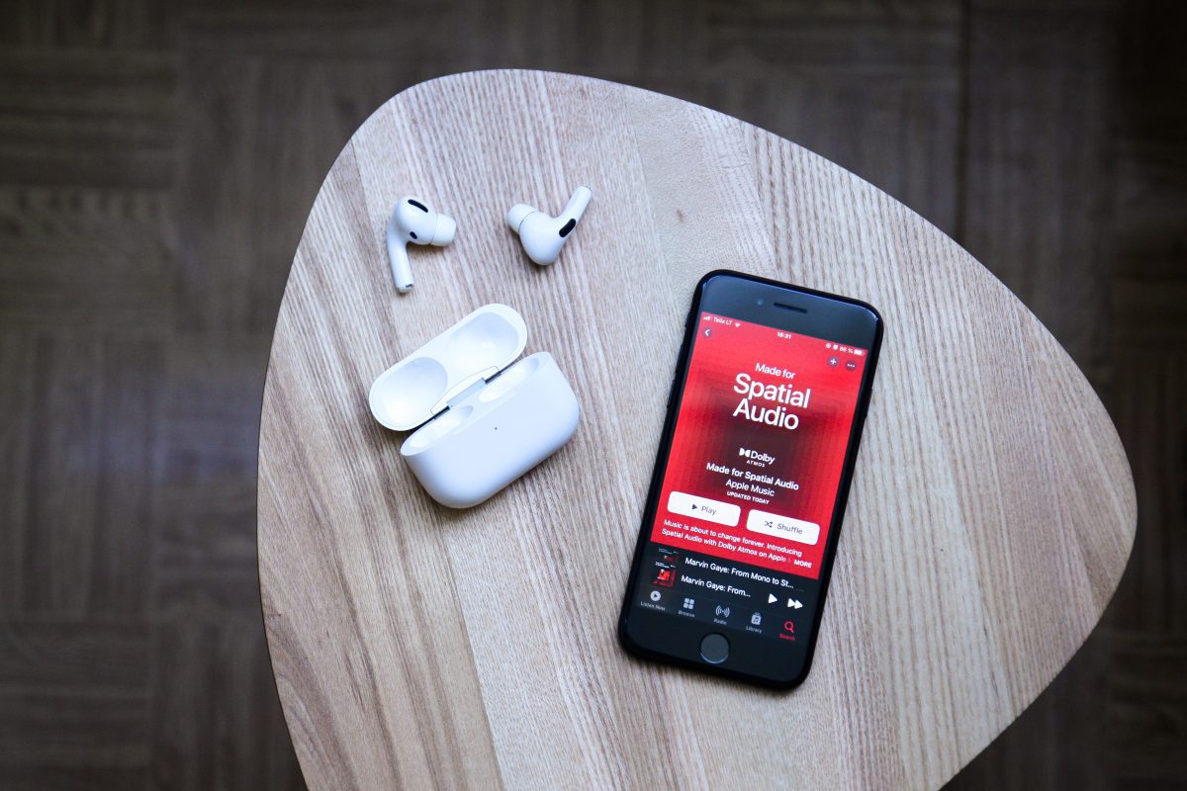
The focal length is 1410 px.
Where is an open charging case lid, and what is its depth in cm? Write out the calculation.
Location: (447, 368)
Edges: (375, 416), (522, 316)
Size in pixels = √((522 - 375)² + (416 - 316)²) = 178 px
Physical size ≈ 5.9 cm
Depth = focal length · physical size / size in pixels = 1410 · 5.9 / 178 = 46.7 cm
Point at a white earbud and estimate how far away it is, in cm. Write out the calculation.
Location: (414, 232)
Edges: (396, 286), (428, 208)
Size in pixels = √((428 - 396)² + (286 - 208)²) = 84 px
Physical size ≈ 2.8 cm
Depth = focal length · physical size / size in pixels = 1410 · 2.8 / 84 = 47.0 cm
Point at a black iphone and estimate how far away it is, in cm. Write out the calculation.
Location: (750, 481)
Edges: (707, 669), (793, 289)
Size in pixels = √((793 - 707)² + (669 - 289)²) = 390 px
Physical size ≈ 13.2 cm
Depth = focal length · physical size / size in pixels = 1410 · 13.2 / 390 = 47.7 cm
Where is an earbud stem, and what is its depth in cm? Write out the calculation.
Location: (399, 259)
Edges: (390, 221), (405, 291)
Size in pixels = √((405 - 390)² + (291 - 221)²) = 72 px
Physical size ≈ 2.4 cm
Depth = focal length · physical size / size in pixels = 1410 · 2.4 / 72 = 47.0 cm
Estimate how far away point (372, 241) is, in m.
0.479
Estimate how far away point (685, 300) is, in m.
0.484
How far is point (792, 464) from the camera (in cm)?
47.8
